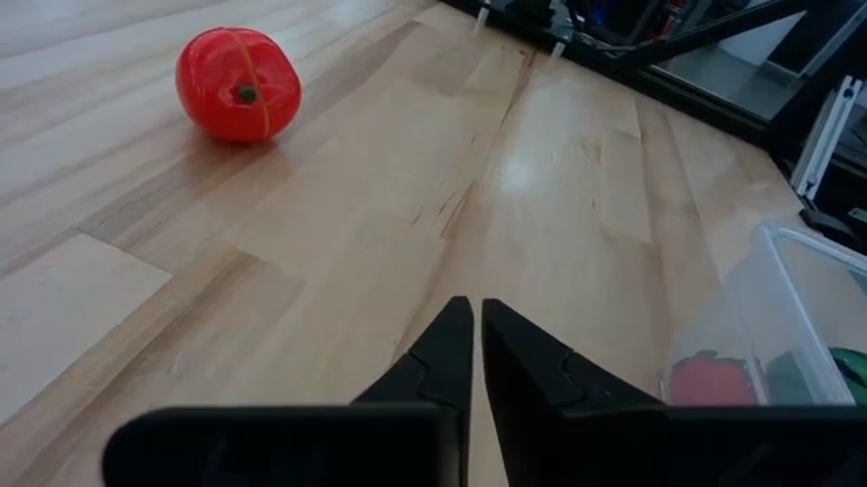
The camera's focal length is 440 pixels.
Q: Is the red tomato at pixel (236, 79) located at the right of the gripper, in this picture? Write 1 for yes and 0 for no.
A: 0
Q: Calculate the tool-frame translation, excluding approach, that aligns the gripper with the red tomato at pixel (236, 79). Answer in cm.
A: 10.8 cm to the left, 6.0 cm up.
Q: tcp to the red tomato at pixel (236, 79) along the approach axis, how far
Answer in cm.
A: About 13.0 cm.
